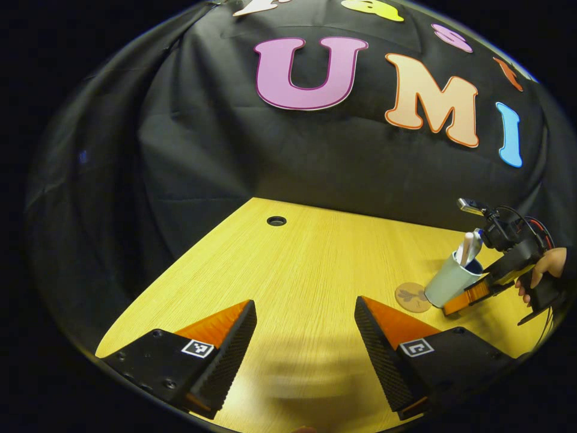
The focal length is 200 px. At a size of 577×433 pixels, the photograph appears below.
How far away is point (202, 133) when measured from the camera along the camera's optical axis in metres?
0.482

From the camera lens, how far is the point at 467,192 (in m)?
0.418

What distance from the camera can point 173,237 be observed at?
0.619 metres

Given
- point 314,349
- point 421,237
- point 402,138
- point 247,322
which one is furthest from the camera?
point 421,237

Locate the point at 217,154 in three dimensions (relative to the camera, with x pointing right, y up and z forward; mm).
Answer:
(-217, 209, 524)

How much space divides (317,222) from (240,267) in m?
0.262

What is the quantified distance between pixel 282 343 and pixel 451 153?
66.0cm

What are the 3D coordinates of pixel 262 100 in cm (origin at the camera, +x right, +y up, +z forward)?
(-7.9, 36.0, 43.4)

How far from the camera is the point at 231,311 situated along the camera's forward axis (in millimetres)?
117

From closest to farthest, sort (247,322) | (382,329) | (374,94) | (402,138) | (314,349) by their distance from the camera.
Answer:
(382,329) → (247,322) → (314,349) → (374,94) → (402,138)

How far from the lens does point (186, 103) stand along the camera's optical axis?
1.389ft

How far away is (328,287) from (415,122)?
51.1 centimetres

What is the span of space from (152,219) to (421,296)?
811 millimetres

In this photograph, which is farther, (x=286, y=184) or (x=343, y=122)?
(x=286, y=184)

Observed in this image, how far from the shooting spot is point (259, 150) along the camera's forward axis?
20.68 inches

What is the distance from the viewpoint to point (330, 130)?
1.493ft

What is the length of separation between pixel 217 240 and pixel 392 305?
386mm

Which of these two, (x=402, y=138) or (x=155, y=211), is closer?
(x=402, y=138)

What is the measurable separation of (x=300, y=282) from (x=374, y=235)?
0.276m

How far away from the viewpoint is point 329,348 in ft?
0.639

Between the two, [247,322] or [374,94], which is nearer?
[247,322]

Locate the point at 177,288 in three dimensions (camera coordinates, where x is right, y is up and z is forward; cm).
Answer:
(-19.6, -13.8, 27.2)

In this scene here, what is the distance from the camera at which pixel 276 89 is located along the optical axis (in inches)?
15.99
